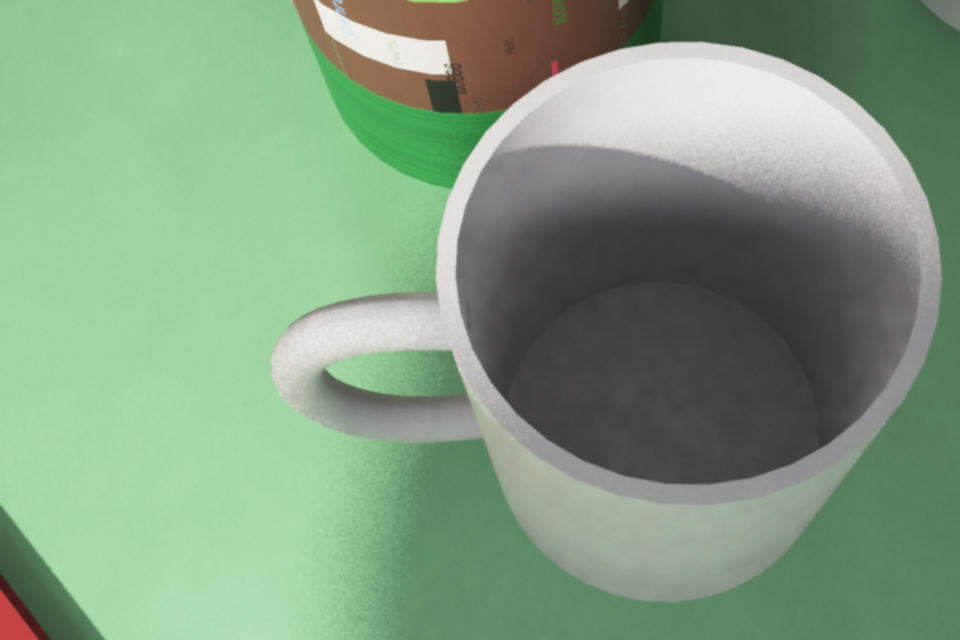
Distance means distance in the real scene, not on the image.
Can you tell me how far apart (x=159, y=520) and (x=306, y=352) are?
3.93 inches

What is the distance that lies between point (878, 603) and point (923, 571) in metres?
0.01

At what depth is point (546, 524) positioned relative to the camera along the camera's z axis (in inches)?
9.66

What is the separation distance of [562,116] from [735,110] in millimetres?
31

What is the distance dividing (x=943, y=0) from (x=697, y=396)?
4.54 inches

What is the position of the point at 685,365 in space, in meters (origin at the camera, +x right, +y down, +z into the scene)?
(0.047, 0.010, 0.297)

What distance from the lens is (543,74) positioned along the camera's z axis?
0.27 m

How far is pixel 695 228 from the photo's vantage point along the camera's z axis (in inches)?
10.75

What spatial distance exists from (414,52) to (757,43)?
108mm

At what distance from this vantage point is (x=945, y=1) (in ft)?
1.03

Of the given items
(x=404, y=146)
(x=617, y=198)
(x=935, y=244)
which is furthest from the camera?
(x=404, y=146)

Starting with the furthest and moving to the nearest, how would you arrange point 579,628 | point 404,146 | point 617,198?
point 404,146, point 579,628, point 617,198

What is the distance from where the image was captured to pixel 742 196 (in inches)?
9.93

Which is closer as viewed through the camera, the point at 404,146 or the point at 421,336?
the point at 421,336

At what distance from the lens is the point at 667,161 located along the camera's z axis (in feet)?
0.81

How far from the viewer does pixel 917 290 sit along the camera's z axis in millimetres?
196

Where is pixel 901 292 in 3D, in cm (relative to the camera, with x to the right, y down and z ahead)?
(6.8, -0.4, 20.8)

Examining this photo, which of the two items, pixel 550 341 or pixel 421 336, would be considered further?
pixel 550 341

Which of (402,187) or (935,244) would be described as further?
(402,187)

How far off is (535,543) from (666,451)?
0.04 meters

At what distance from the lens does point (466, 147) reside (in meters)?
0.30

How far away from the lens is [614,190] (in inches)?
10.04

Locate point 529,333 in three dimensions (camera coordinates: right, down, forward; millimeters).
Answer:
(11, 3, 294)
